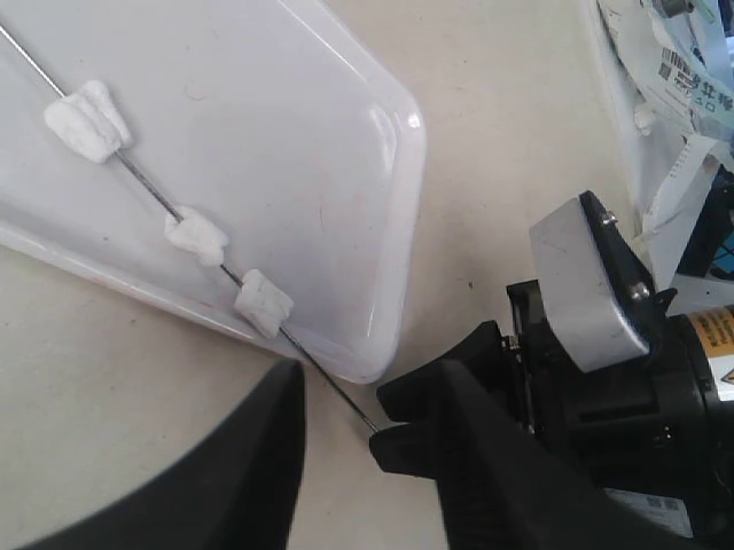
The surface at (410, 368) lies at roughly 34 cm from the camera.
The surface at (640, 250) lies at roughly 75 cm from the camera.
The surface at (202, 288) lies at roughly 24 cm from the camera.
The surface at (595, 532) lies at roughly 6 cm from the camera.
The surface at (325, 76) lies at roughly 32 cm from the camera.
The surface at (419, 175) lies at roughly 36 cm from the camera.
